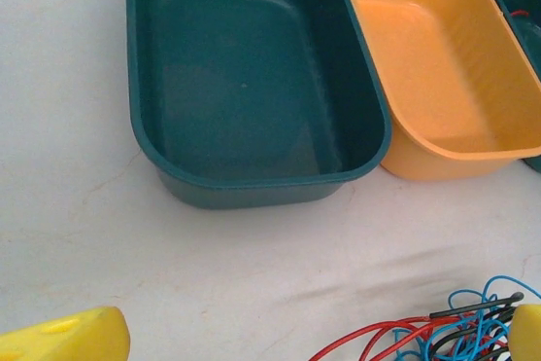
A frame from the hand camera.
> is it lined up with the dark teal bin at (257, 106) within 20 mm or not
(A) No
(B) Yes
(A)
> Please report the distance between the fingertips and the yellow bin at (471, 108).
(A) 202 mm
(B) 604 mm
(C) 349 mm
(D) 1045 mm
(C)
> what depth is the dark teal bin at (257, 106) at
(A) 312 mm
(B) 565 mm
(A)
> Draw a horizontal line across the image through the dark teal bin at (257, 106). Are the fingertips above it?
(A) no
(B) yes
(A)
